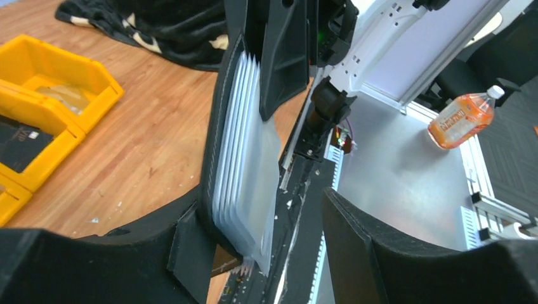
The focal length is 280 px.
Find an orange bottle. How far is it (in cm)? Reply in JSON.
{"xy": [463, 114], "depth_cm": 72.8}
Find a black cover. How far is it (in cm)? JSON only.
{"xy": [218, 126], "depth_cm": 11.4}
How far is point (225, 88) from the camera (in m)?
0.12
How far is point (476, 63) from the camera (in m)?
2.29
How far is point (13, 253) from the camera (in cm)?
3.5
